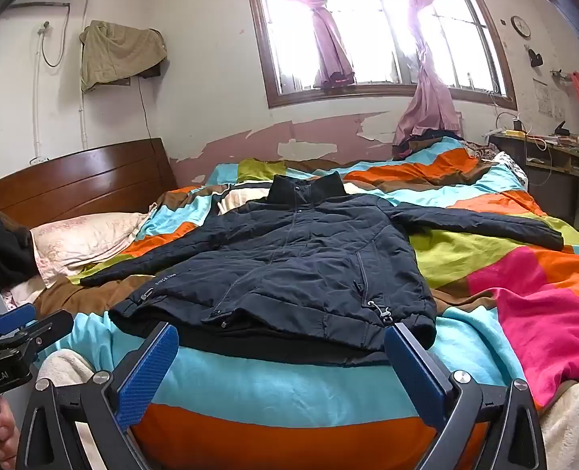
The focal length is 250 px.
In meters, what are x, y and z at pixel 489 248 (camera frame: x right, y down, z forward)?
(0.378, 0.016, 0.347)

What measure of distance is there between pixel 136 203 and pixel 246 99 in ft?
3.235

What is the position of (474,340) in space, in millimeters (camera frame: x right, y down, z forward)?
(210, 112, 197)

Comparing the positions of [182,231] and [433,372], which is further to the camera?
[182,231]

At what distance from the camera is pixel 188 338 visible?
0.891 feet

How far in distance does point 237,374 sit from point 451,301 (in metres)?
0.329

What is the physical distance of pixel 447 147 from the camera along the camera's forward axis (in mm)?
1062

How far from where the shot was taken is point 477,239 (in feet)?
1.237

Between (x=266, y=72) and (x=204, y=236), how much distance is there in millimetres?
1255

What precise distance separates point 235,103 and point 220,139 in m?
0.279

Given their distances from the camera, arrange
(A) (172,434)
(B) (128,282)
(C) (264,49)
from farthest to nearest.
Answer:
(C) (264,49) > (B) (128,282) > (A) (172,434)

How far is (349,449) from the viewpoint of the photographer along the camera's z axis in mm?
151

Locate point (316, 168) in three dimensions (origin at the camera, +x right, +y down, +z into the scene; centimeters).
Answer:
(15.4, -37.8, 134.3)

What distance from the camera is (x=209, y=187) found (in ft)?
3.531

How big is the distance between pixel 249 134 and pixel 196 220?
927 millimetres

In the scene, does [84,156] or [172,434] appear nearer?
[172,434]

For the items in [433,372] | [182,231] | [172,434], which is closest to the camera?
[433,372]

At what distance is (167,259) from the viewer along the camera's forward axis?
2.019 ft

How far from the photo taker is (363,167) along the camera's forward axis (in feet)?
3.828

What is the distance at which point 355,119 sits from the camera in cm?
138.0

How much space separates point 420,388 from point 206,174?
1835 mm

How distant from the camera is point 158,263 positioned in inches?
23.90

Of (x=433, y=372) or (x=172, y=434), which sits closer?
(x=433, y=372)
